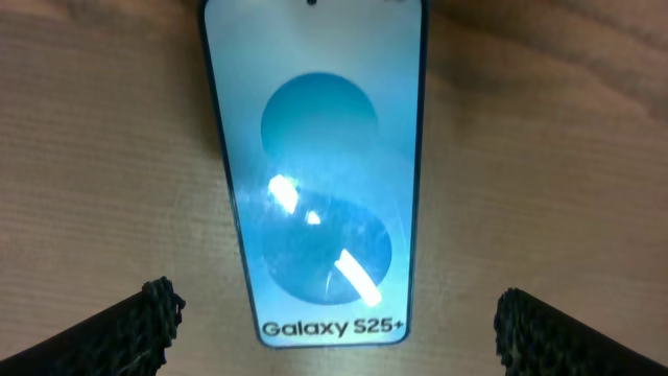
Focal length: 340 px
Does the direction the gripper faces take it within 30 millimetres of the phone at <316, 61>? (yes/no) no
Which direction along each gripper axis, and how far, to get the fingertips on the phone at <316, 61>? left by 6 millimetres; up by 60 millimetres; forward by 53 millimetres
